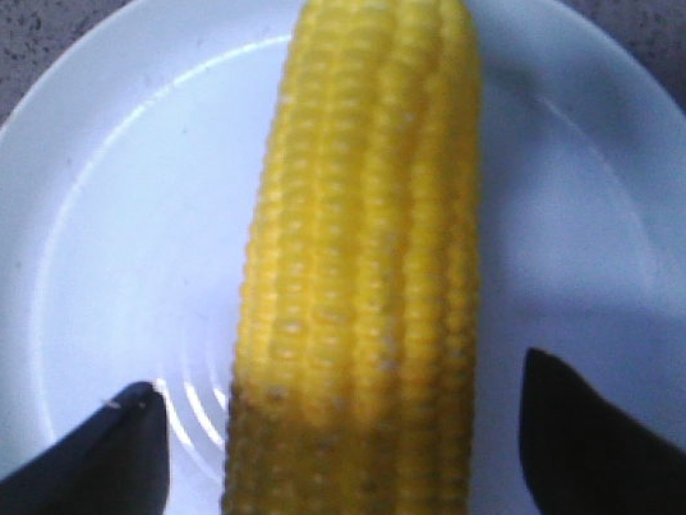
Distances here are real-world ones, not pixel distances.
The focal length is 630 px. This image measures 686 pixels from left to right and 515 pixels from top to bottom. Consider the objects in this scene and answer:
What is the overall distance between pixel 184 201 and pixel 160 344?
0.038 m

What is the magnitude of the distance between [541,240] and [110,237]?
0.360ft

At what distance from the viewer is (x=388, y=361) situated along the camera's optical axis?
106 millimetres

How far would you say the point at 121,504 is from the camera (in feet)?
0.311

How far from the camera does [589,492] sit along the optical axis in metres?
0.092

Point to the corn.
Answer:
[359,280]

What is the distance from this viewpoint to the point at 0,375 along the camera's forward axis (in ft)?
0.523

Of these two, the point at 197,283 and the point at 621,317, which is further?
the point at 197,283

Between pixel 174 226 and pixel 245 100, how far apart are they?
0.038 metres

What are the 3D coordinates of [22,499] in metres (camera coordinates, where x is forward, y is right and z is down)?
(0.077, -0.039, 0.029)

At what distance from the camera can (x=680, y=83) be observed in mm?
147

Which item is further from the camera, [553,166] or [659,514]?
[553,166]

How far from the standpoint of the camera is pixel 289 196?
0.374 feet

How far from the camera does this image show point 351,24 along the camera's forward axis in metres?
0.118

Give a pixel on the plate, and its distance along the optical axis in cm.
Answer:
(86, 253), 16.7 cm

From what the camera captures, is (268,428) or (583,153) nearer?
(268,428)

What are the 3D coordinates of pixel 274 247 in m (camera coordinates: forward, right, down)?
(0.114, -0.013, -0.002)

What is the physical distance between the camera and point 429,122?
0.113 m

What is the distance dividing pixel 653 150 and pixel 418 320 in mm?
66
